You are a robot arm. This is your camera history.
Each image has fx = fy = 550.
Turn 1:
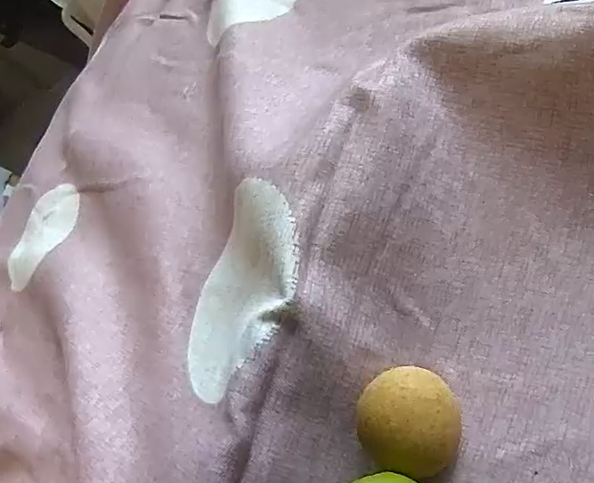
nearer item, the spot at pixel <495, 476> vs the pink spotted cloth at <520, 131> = the spot at pixel <495, 476>
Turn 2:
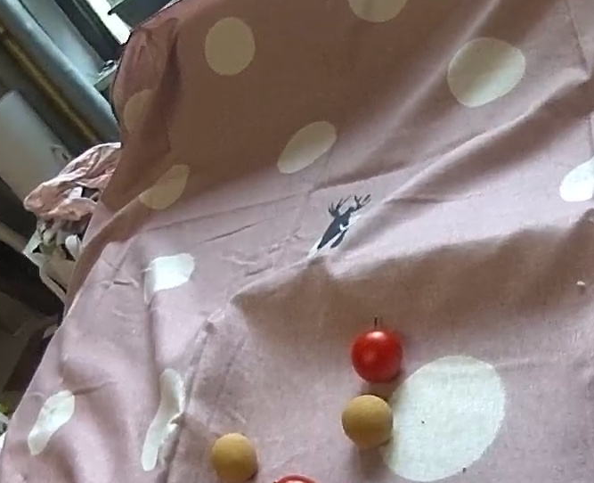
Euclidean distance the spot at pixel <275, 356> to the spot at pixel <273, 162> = 276 mm
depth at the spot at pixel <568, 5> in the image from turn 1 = 139 mm
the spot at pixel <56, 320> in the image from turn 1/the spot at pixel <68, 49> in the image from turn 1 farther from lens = the spot at pixel <68, 49> in the image from turn 1
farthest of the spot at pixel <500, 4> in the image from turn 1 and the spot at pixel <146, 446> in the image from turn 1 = the spot at pixel <500, 4> in the image from turn 1
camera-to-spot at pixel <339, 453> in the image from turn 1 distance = 139 mm
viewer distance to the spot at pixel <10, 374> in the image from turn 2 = 1640 mm
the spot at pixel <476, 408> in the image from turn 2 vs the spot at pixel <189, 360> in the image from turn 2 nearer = the spot at pixel <476, 408> in the image from turn 2
